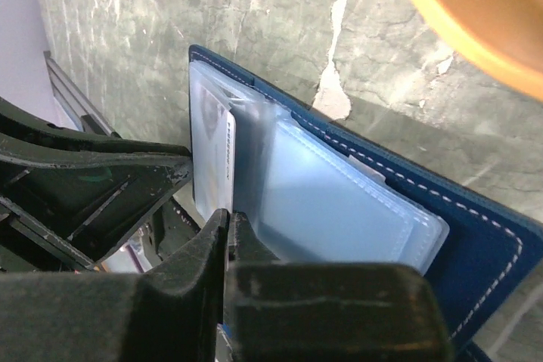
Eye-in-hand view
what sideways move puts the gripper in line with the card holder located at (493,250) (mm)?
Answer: Something like 66 mm right.
